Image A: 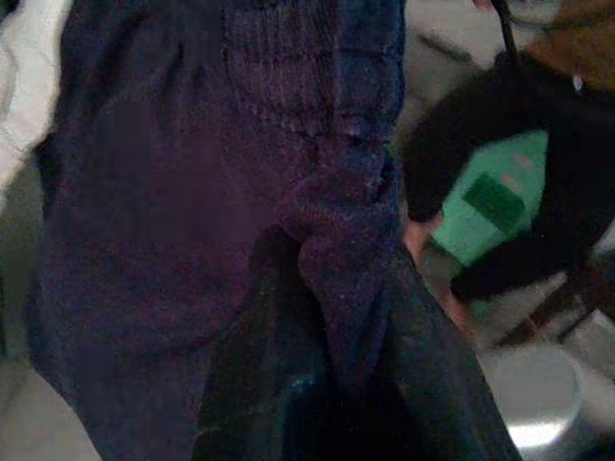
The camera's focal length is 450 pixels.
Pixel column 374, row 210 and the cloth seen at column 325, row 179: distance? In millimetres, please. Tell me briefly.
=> That's roughly 10 mm.
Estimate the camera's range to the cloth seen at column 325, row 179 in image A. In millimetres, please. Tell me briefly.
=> Depth: 66 mm.
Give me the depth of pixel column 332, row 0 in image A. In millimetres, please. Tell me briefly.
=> 67 mm.
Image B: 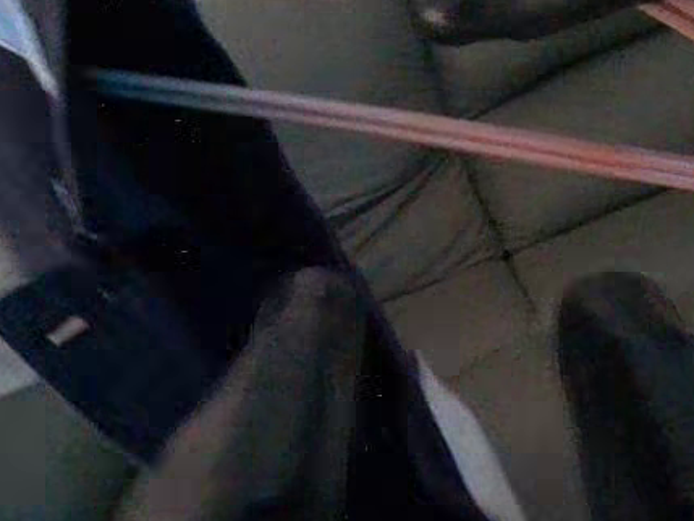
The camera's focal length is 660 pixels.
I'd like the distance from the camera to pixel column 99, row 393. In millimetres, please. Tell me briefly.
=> About 221 mm.
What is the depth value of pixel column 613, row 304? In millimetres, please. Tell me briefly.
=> About 84 mm.
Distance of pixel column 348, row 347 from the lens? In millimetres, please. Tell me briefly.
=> About 81 mm.
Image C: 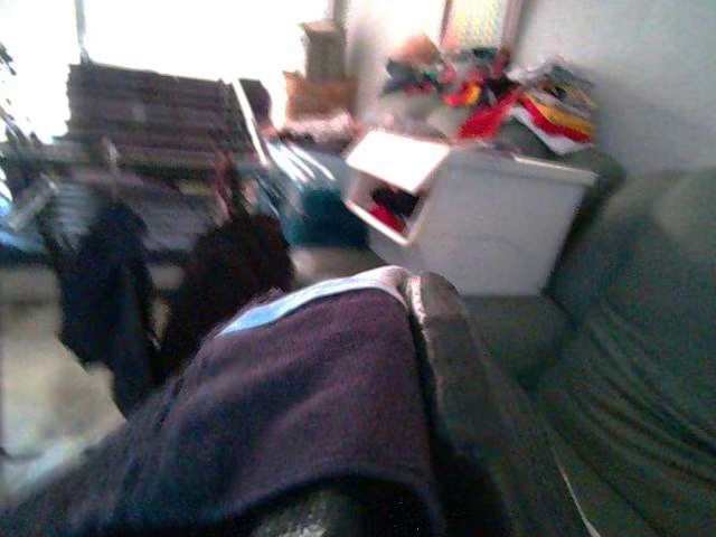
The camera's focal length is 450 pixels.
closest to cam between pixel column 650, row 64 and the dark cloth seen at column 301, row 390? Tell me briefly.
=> The dark cloth seen at column 301, row 390 is closest.
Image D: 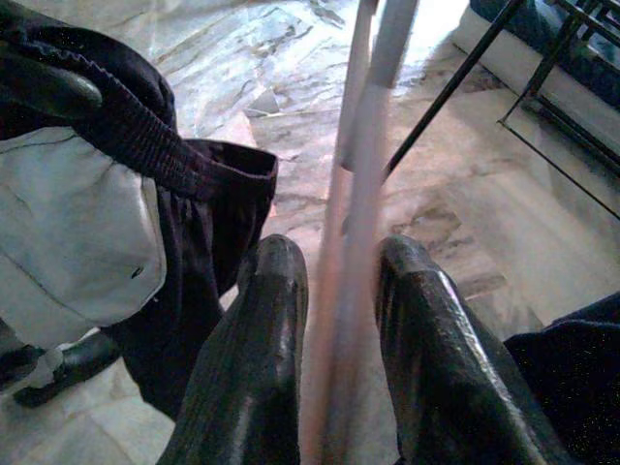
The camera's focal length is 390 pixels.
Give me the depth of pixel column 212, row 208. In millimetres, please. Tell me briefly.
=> That's 284 mm.
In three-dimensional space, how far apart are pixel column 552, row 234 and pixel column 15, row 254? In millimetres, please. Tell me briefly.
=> Somewhere around 990 mm.
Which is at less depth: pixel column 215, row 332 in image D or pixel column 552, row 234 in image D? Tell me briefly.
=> Closer: pixel column 215, row 332 in image D
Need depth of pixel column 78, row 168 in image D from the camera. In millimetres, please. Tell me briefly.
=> 185 mm, roughly.
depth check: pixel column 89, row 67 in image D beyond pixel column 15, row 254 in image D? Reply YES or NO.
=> NO
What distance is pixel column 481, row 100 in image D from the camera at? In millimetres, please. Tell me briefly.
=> It's about 1067 mm away.
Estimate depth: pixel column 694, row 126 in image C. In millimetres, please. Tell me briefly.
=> The depth is 880 mm.
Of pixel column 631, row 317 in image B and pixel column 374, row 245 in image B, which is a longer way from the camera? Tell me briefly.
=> My answer is pixel column 374, row 245 in image B.
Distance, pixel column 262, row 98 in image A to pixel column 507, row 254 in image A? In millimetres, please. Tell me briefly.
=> ~999 mm
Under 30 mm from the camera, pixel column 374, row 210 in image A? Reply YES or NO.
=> NO
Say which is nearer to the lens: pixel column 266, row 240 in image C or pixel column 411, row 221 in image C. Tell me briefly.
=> Looks like pixel column 266, row 240 in image C.
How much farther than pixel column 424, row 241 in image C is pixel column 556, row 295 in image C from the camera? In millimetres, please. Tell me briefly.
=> The gap is 121 mm.
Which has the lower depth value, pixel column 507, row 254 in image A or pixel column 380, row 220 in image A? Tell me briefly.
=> Pixel column 380, row 220 in image A is nearer the lens.
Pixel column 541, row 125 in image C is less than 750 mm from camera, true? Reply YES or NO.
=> NO
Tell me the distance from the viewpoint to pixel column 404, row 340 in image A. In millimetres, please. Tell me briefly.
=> It's 61 mm away.
